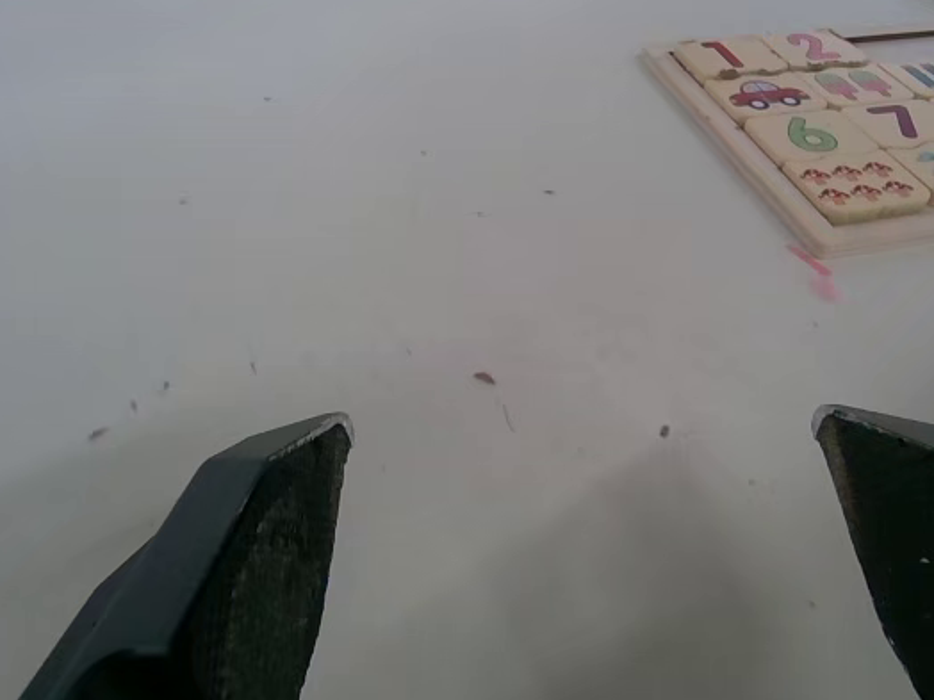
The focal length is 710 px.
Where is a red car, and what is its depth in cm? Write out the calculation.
Position in the image: (760, 95)
Opposite edges: (740, 91), (801, 102)
Span in the image = sqrt((801 - 740)**2 + (102 - 91)**2) = 62 px
True span ~ 2.1 cm
Distance from the camera = focal length * true span / span in the image = 710 * 2.1 / 62 = 24.0 cm
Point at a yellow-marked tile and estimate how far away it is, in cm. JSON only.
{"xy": [854, 187], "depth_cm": 20.1}
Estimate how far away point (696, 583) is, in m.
0.121
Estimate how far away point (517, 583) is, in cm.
11.9
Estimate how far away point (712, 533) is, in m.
0.128
